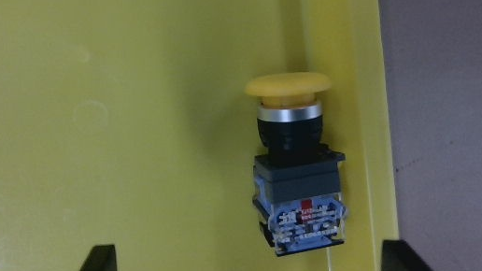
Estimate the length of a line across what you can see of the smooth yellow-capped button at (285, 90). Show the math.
Actual size ≈ 3.6 cm
Endpoints: (247, 94), (330, 86)
Size in the image = √((330 - 247)² + (94 - 86)²) = 83 px
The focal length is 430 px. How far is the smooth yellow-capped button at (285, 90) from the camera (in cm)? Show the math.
Depth = focal length × actual size / size in the image = 430 × 3.6 / 83 = 18.7 cm
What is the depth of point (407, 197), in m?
0.23
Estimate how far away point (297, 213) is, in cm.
19.0
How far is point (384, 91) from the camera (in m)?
0.19
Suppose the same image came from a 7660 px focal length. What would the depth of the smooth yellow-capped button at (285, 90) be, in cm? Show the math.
Depth = focal length × actual size / size in the image = 7660 × 3.6 / 83 = 332.2 cm
